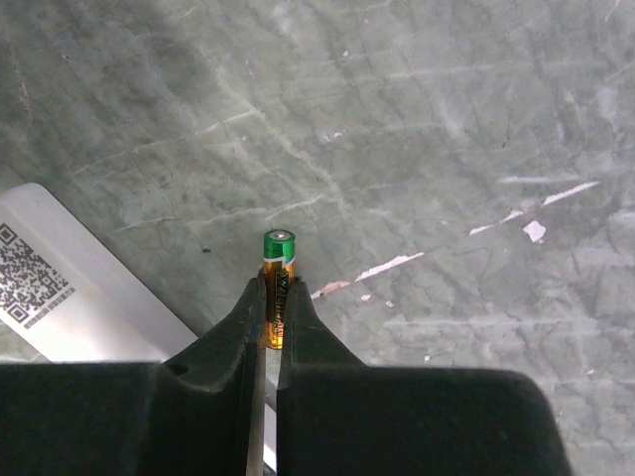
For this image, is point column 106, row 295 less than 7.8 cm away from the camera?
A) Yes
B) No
B
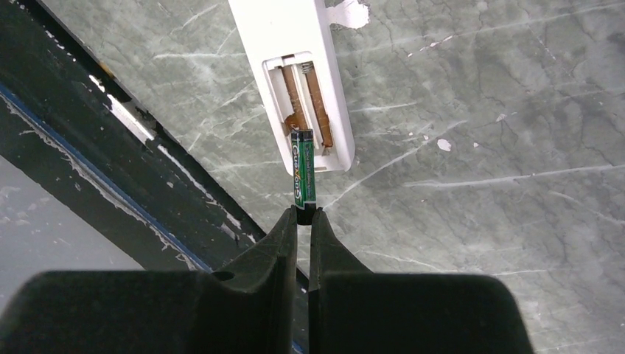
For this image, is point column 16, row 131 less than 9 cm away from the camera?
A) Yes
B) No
B
